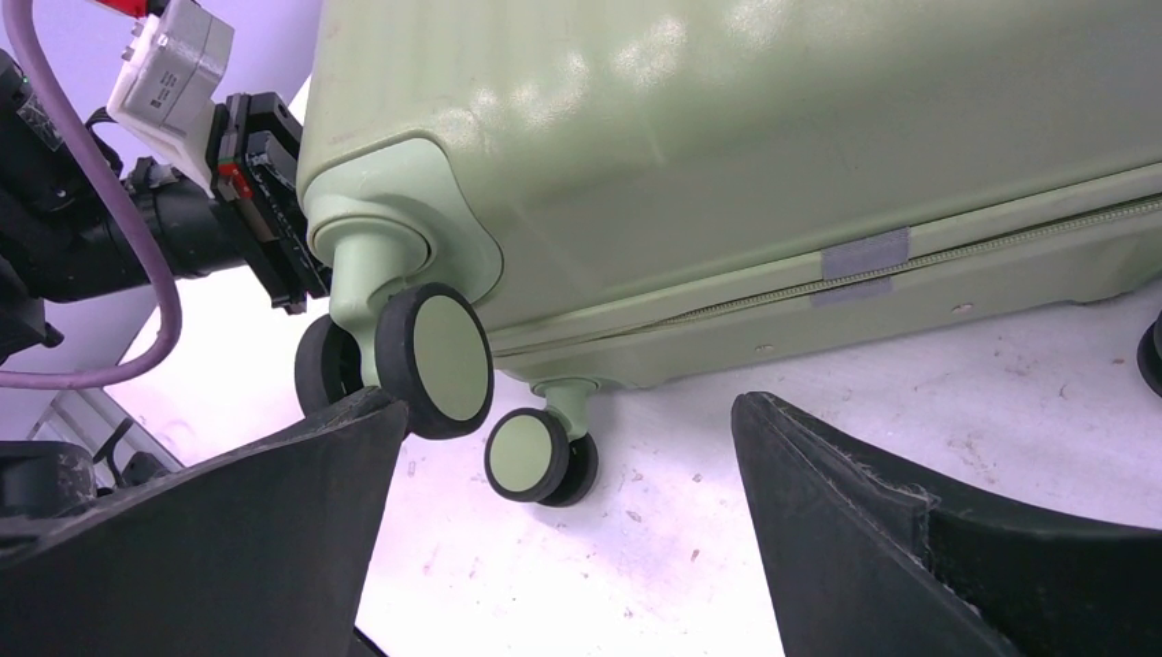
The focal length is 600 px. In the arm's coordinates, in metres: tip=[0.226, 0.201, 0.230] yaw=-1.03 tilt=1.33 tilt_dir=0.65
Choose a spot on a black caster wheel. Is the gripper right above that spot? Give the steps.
Black caster wheel: at (539, 466)
Going straight down, the gripper lands at: (731, 513)
Offset right in the picture ≈ -0.097 m
Offset up in the picture ≈ 0.025 m
Picture right, in the arm's axes = (cos(yaw), sin(yaw)) = (cos(-1.03), sin(-1.03)) = (0.515, -0.857)
Picture up, in the arm's axes = (-sin(yaw), cos(yaw)) = (0.857, 0.515)
Move = offset right × picture right + offset up × picture up = -0.097 × (0.515, -0.857) + 0.025 × (0.857, 0.515) = (-0.029, 0.096) m
Target = tip + move = (0.226, 0.201) + (-0.029, 0.096) = (0.197, 0.297) m
Distance to move = √((-0.029)² + 0.096²) = 0.100 m
Lined up (within 0.02 m)? 0.100 ≥ 0.02, so no
